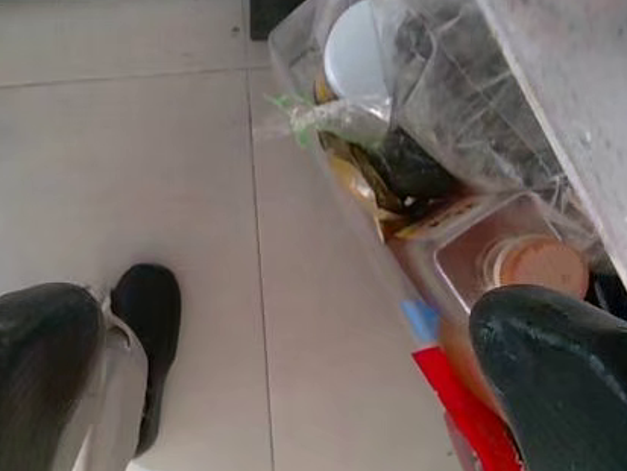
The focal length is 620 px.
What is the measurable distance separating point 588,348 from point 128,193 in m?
0.613

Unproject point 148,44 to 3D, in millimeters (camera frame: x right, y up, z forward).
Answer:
(-175, 201, 637)

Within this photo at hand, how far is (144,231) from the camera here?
0.646 m

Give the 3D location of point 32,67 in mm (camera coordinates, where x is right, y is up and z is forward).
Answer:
(-297, 178, 624)

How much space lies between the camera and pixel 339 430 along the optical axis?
26.56 inches

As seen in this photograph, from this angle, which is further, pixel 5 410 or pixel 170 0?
pixel 170 0

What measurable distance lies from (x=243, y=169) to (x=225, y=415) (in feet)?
0.883

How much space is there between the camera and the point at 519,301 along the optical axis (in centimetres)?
9.4

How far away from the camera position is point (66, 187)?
2.072 ft

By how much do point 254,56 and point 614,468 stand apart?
2.034ft

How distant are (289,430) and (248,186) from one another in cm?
27.1

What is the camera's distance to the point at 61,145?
63.0 cm

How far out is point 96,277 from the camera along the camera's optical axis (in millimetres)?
639

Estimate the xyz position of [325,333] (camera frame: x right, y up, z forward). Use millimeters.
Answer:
(12, -107, 675)

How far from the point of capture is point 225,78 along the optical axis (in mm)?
646

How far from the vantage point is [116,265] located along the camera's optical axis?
0.643m

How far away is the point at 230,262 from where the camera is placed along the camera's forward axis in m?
0.663

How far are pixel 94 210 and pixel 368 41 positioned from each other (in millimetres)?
352

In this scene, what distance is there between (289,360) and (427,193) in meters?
0.308

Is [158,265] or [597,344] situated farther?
[158,265]
